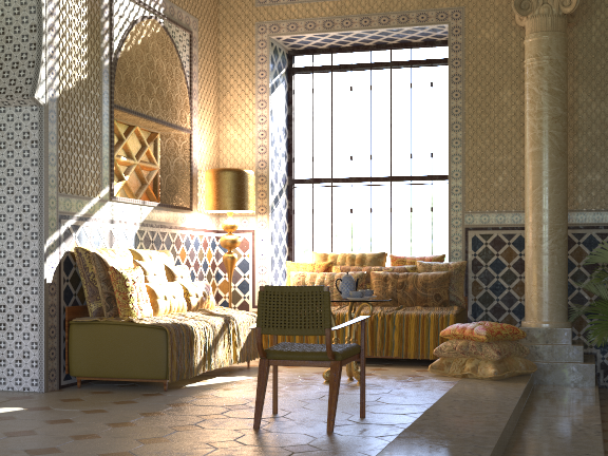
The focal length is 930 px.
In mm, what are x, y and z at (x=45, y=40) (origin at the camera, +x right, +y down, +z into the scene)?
(-2797, -2027, 10303)

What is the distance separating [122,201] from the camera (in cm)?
1186

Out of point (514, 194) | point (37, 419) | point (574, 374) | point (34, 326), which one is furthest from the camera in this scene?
point (514, 194)

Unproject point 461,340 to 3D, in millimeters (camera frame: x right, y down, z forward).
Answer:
(1961, 1398, 11524)

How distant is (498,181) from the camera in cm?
1369

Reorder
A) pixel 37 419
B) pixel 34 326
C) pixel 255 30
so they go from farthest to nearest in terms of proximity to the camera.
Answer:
pixel 255 30
pixel 34 326
pixel 37 419

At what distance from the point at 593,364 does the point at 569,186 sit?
9.09ft

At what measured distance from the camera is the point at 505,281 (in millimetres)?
13601

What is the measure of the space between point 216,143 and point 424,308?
440 cm

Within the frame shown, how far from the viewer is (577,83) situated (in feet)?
44.0

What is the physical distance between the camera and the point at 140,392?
10.1 m

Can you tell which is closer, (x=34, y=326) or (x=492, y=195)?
(x=34, y=326)

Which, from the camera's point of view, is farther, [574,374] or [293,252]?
[293,252]

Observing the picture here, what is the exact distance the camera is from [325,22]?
14.5m

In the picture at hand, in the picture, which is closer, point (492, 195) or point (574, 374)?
point (574, 374)

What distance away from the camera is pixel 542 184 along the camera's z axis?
12.6 m

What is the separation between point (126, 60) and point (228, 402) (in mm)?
4969

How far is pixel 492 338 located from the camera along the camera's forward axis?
11254 millimetres

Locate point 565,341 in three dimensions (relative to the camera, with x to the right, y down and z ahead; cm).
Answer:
(349, 152, 1236)

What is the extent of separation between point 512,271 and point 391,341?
225 cm

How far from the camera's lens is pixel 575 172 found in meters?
13.4

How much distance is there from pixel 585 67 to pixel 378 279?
4238 millimetres

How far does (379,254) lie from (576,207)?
2939mm
